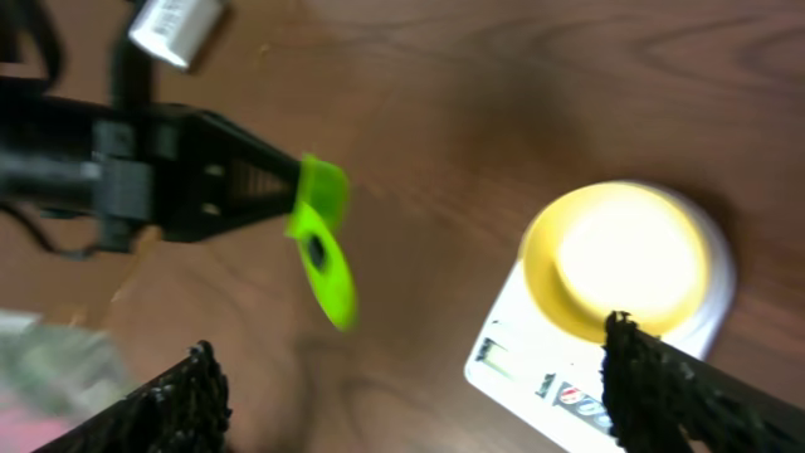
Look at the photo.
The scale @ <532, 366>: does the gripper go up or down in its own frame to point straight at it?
down
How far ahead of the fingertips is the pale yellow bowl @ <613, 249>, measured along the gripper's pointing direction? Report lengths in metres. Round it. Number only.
0.21
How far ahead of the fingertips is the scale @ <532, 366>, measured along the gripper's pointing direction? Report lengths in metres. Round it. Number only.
0.19
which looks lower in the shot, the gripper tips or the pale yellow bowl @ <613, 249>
the gripper tips
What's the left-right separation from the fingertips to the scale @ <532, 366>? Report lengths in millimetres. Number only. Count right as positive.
112
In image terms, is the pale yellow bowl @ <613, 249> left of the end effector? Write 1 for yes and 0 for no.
0
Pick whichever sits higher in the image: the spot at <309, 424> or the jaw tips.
the jaw tips
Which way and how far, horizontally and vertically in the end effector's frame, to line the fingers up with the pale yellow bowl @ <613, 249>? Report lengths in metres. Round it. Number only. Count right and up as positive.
(0.17, -0.08)
